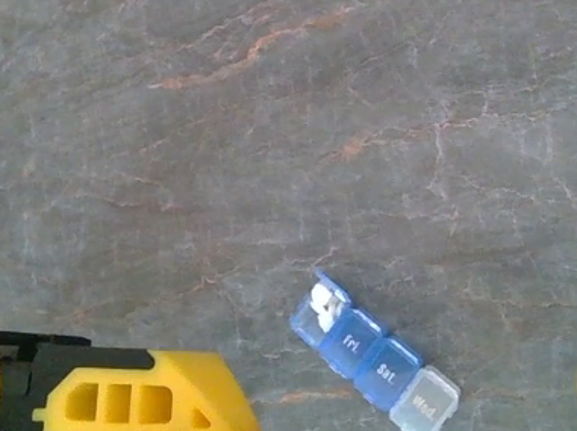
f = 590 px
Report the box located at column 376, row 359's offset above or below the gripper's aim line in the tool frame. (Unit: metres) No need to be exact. 0.22 m down.
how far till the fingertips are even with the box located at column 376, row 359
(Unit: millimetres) 206 mm.
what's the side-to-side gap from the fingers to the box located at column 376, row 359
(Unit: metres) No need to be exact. 0.06 m to the right.
